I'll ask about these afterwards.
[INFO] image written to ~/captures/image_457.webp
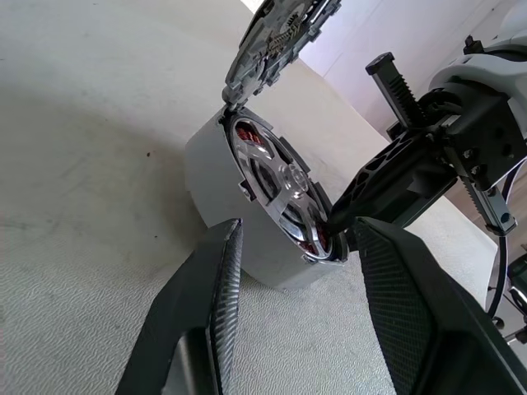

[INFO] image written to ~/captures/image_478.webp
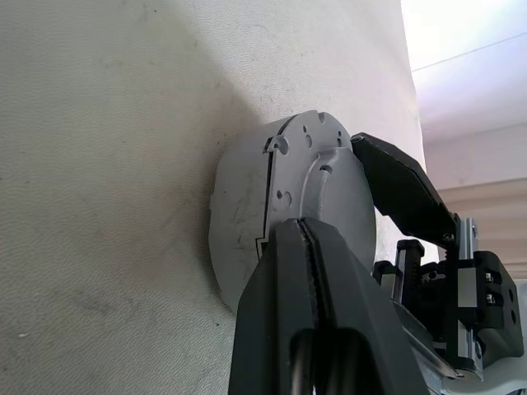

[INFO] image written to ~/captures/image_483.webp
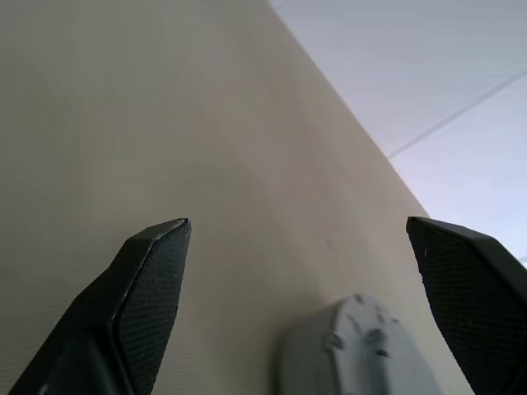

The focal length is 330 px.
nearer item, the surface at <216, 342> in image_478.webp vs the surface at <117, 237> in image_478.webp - The surface at <117, 237> in image_478.webp.
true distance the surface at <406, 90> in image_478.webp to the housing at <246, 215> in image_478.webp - 52 cm.
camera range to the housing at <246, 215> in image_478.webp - 10 cm.
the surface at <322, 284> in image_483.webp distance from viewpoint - 22 cm.
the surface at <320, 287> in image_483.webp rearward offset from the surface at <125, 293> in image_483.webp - 15 cm.
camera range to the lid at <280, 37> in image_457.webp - 14 cm.
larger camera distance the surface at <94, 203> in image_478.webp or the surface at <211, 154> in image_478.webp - The surface at <211, 154> in image_478.webp.
